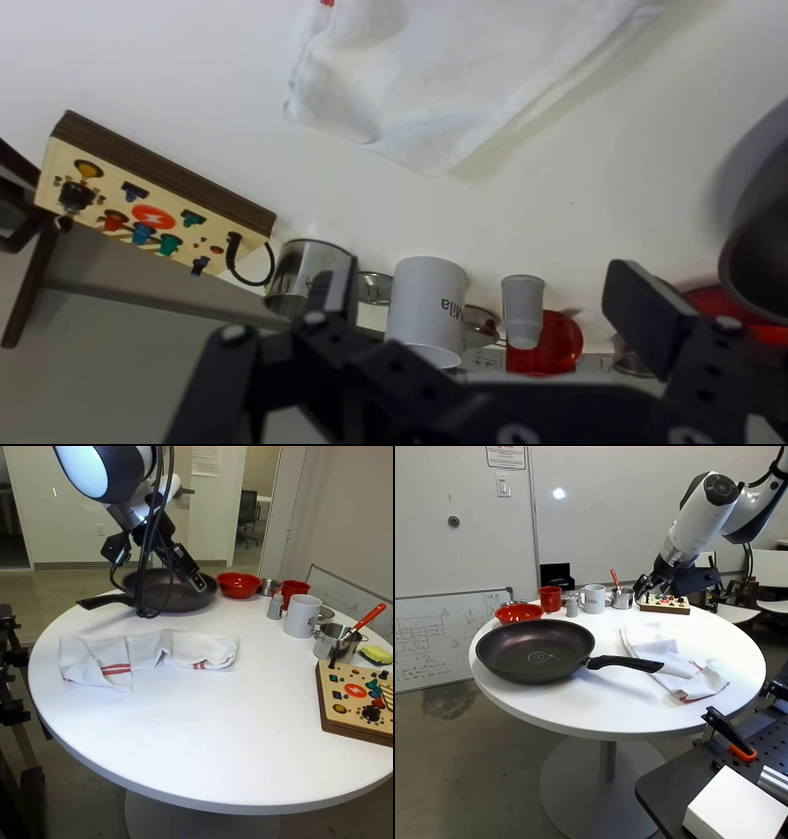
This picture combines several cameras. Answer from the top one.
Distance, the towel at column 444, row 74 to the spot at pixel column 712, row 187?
Around 23.0 centimetres, point to point.
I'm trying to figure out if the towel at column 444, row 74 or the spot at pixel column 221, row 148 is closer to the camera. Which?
The towel at column 444, row 74 is closer to the camera.
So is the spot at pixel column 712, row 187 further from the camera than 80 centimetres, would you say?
no
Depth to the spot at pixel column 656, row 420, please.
Approximately 7.8 centimetres.
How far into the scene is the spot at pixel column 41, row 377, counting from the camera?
I'd estimate 142.0 centimetres.
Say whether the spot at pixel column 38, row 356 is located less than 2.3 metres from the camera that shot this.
yes
